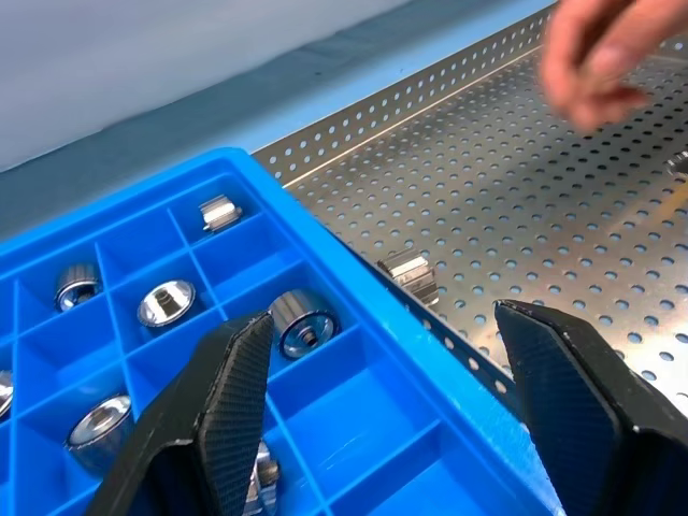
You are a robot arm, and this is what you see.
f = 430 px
At what distance from the camera does point (503,43) appear?
(a) 17.7 in (b) 11.8 in (c) 7.8 in (d) 5.2 in
Answer: a
Could you estimate how far point (171,403) is from the camera?
(a) 1.9 in (b) 2.7 in (c) 3.9 in
Answer: b
How far back from the lens is point (492,475)?
(a) 5.4 in (b) 3.6 in
Answer: a
